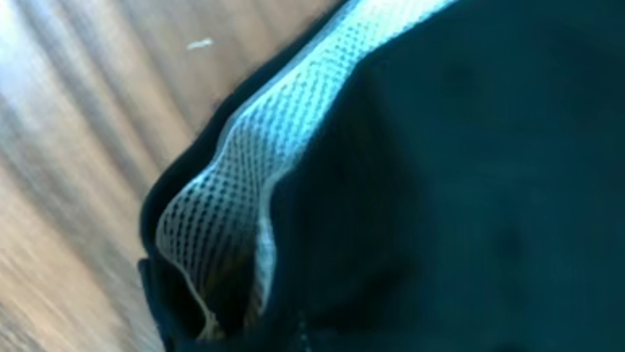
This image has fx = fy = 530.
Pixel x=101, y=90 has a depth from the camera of 11.0cm.
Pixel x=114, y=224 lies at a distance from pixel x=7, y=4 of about 5.3cm.
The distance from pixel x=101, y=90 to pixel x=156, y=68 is 1.3cm.
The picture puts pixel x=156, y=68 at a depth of 11.1cm.
